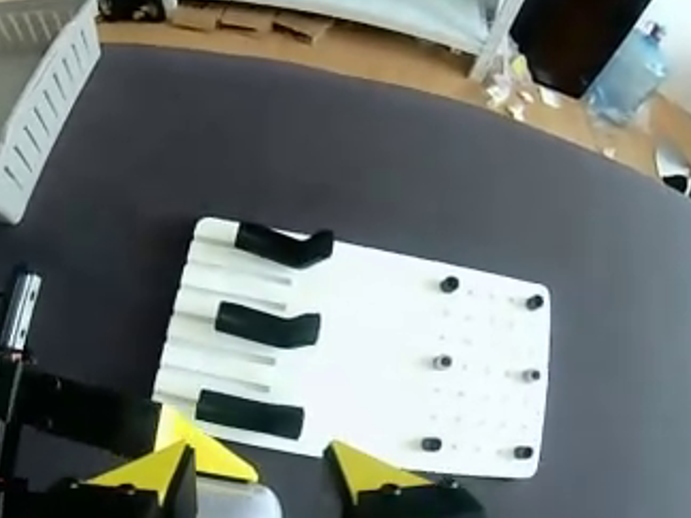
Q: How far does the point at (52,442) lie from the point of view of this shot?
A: 257 mm
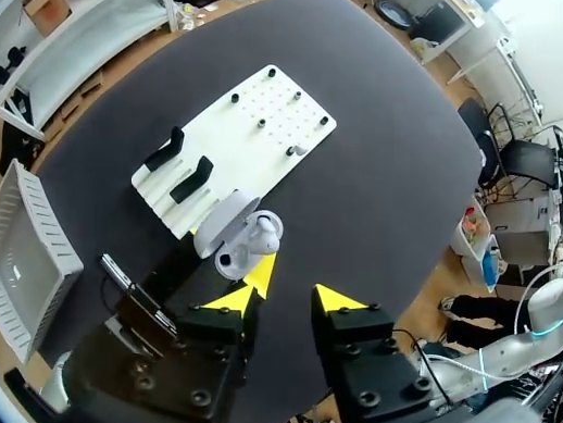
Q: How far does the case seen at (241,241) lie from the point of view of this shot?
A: 137 mm
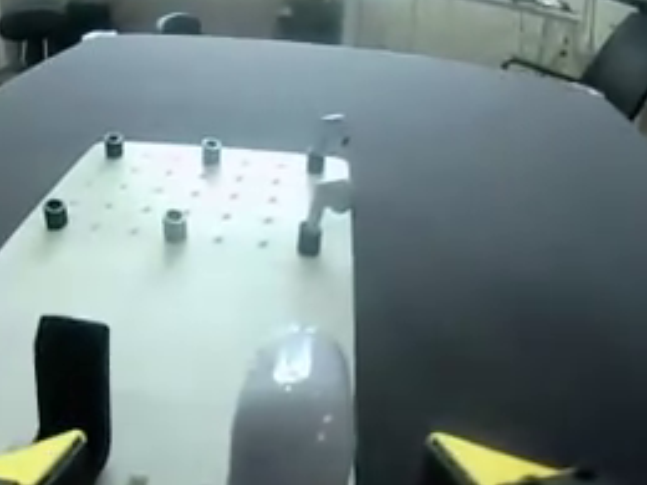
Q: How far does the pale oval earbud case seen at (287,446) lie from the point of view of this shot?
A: 86 mm
